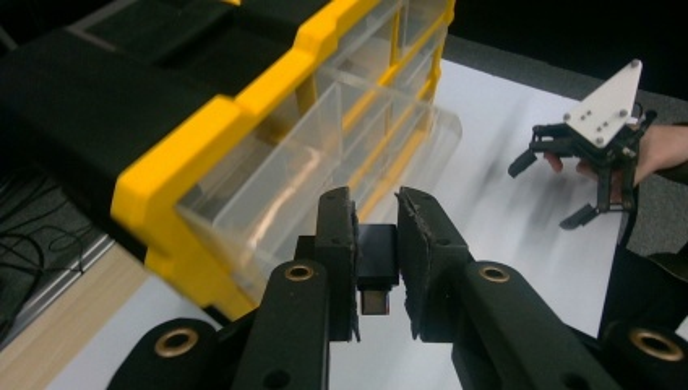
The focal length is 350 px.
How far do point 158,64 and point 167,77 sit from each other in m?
0.02

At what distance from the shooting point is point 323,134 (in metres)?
0.22

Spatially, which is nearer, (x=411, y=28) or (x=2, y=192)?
(x=411, y=28)

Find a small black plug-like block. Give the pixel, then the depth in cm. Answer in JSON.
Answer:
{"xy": [377, 257], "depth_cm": 8.8}

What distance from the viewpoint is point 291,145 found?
19.4 cm

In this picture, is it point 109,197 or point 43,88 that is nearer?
point 109,197

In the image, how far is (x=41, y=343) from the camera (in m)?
0.42

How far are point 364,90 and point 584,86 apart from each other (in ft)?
5.04

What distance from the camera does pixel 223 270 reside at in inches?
8.66

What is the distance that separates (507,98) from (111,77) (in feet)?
1.99

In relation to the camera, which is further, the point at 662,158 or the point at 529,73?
the point at 529,73

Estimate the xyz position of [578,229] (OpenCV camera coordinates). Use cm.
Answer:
(32.0, 4.7, 47.7)

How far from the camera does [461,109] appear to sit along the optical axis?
608mm

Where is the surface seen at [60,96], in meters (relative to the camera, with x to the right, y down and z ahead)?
(-0.143, -0.050, 0.176)

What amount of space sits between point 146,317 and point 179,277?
0.31 m

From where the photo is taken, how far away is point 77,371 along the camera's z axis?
397mm

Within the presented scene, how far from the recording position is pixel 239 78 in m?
0.19

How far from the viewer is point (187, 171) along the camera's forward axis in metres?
0.15

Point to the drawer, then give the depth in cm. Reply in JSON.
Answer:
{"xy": [325, 153], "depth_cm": 23.3}
